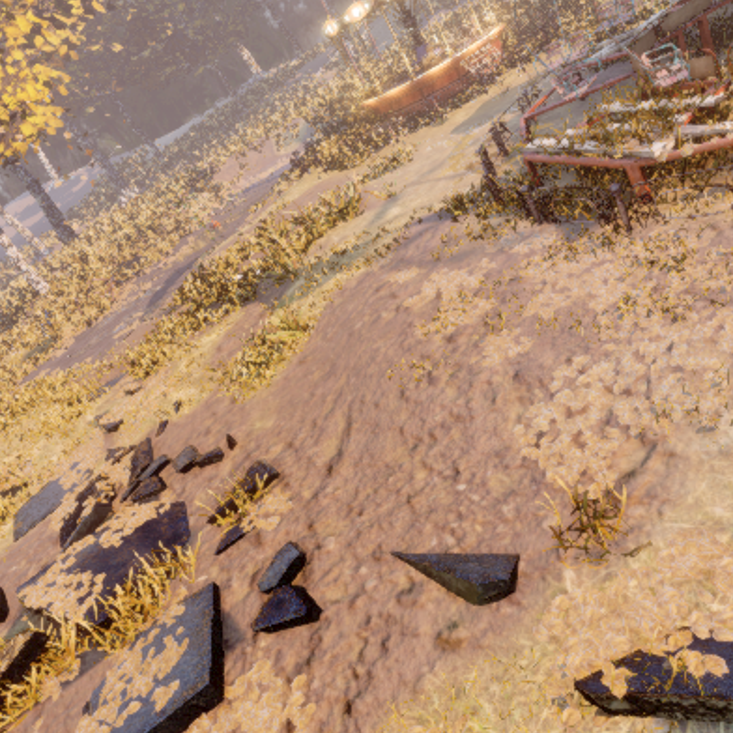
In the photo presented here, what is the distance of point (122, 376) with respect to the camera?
16.1m

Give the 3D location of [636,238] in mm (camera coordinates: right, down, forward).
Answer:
(3744, -1774, 7886)

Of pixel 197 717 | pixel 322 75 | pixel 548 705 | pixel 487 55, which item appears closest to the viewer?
pixel 548 705

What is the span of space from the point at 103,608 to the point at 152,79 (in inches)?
2668

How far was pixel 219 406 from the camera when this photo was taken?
11801mm

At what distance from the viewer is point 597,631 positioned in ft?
14.4

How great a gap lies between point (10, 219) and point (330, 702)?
74.9 meters

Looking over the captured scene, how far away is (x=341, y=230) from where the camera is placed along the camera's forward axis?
16860mm

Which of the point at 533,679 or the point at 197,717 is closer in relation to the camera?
the point at 533,679

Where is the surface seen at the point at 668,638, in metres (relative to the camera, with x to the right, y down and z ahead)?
(2.10, 1.88, 4.01)

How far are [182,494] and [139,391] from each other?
5.23 m

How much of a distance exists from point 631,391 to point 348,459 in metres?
3.74

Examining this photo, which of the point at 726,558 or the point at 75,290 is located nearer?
the point at 726,558

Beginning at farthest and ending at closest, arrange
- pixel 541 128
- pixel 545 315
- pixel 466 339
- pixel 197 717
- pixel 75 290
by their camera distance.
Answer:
pixel 75 290, pixel 541 128, pixel 466 339, pixel 545 315, pixel 197 717

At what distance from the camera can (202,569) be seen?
7.81 meters

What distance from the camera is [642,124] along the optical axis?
908 cm

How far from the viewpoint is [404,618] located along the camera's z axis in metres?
5.50

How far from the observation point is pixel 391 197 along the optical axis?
17.1m

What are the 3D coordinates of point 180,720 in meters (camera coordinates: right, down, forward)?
(-1.71, 3.31, 5.88)

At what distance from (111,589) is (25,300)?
3040 centimetres

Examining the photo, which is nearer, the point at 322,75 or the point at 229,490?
the point at 229,490

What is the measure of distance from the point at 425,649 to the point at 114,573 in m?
5.21

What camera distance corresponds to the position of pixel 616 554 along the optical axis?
480 cm
